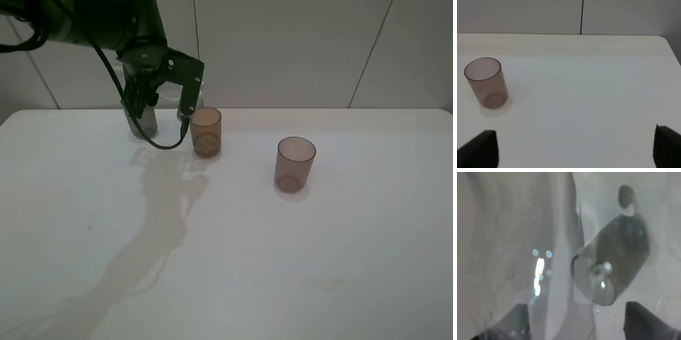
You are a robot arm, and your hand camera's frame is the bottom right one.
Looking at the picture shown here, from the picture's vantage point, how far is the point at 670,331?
2.68 inches

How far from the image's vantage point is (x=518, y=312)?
0.282ft

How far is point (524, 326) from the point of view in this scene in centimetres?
9.4

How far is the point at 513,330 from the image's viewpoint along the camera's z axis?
0.251ft

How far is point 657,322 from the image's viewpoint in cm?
7.4

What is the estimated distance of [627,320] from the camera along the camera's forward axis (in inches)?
3.77
